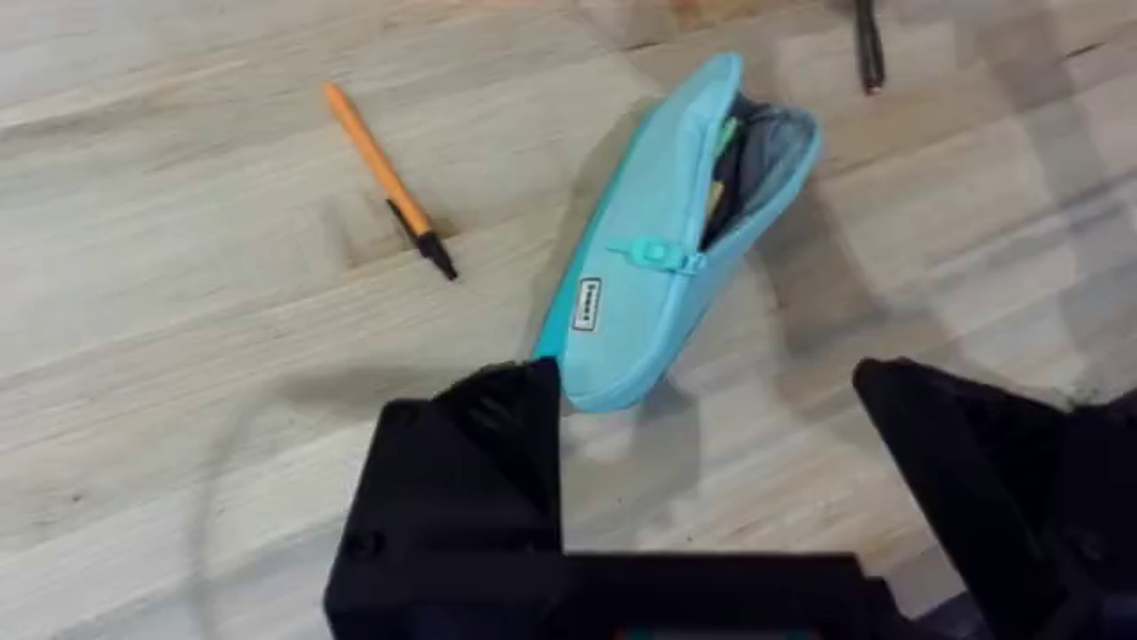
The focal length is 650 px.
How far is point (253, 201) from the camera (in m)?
0.392
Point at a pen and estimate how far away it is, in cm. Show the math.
Pixel: (404, 207)
Endpoints: (325, 87), (452, 278)
Apparent span = sqrt((452 - 325)**2 + (278 - 87)**2) = 229 px
True span ~ 14.4 cm
Depth = focal length * true span / apparent span = 650 * 14.4 / 229 = 40.9 cm
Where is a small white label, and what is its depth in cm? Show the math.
Pixel: (587, 313)
Endpoints: (584, 329), (591, 278)
Apparent span = sqrt((591 - 584)**2 + (329 - 278)**2) = 51 px
True span ~ 3.1 cm
Depth = focal length * true span / apparent span = 650 * 3.1 / 51 = 39.5 cm
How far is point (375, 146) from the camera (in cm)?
40.8
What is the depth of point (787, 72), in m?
0.492
